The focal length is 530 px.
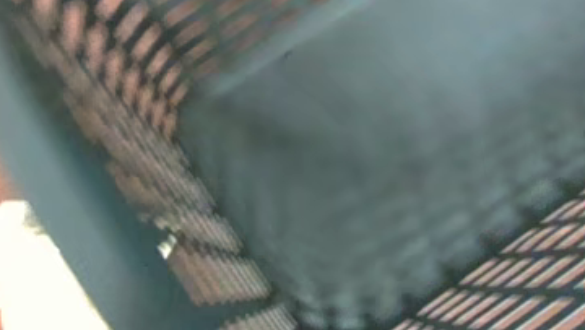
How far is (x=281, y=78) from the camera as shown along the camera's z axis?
0.414 metres

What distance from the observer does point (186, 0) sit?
323 mm

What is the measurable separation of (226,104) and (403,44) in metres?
0.146

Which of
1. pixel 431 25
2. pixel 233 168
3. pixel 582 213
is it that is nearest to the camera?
pixel 582 213

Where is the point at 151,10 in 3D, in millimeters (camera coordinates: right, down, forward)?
(-81, -88, 310)

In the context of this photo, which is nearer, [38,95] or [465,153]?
[38,95]

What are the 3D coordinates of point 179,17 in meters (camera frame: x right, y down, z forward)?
(-0.070, -0.090, 0.331)

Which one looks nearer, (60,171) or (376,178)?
(60,171)

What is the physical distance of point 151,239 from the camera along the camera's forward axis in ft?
0.468

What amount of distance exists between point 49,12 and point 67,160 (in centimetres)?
11.6

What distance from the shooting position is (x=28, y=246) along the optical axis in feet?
1.195

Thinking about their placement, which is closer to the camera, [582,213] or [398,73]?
[582,213]

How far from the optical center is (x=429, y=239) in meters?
0.381

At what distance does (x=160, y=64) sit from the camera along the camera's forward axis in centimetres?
34.7

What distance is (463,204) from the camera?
388 mm

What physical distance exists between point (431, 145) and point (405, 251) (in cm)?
8.3

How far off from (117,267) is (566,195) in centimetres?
35.4

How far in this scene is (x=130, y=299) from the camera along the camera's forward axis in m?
0.130

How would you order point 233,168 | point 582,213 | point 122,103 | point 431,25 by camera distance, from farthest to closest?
point 431,25, point 233,168, point 582,213, point 122,103

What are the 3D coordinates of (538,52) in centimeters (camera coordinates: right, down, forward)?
(19.0, -8.6, 42.1)

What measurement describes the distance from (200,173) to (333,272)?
0.121 m

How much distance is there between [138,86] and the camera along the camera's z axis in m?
0.329

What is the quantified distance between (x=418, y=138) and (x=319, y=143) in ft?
0.244
